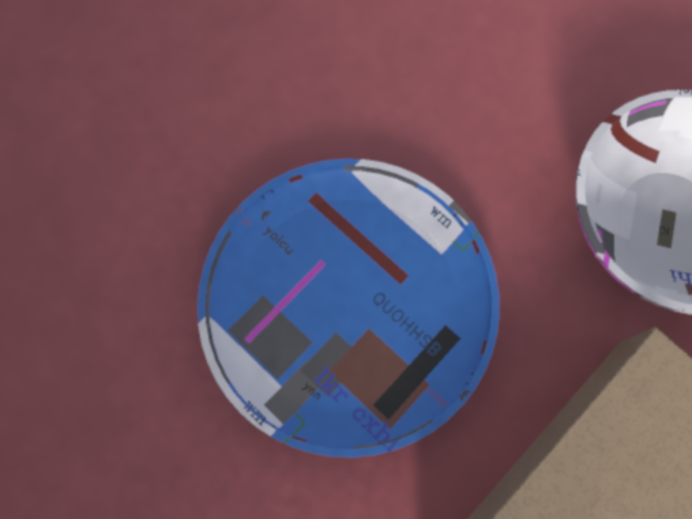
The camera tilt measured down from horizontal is 76°.
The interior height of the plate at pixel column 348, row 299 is 12 millimetres.
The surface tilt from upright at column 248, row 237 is 72°.
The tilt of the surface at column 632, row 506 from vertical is 90°.
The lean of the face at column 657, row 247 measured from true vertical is 90°.
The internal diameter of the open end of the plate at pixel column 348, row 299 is 168 millimetres.
